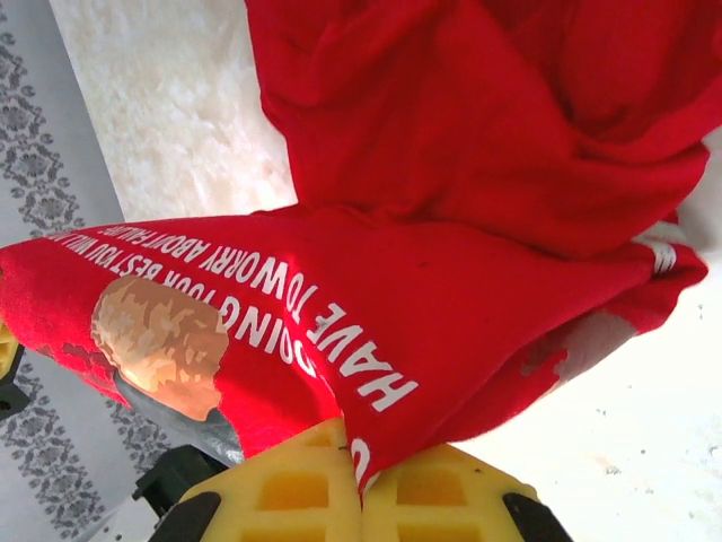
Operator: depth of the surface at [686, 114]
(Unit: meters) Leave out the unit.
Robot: 0.148
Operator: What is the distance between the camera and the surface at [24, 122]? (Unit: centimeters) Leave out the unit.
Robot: 57.0
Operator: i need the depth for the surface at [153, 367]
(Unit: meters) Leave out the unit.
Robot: 0.125
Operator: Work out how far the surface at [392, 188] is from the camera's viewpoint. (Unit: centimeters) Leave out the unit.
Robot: 24.7
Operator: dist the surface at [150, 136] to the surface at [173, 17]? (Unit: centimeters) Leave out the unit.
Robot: 14.4
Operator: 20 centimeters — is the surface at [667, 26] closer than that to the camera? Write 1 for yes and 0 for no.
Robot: 1
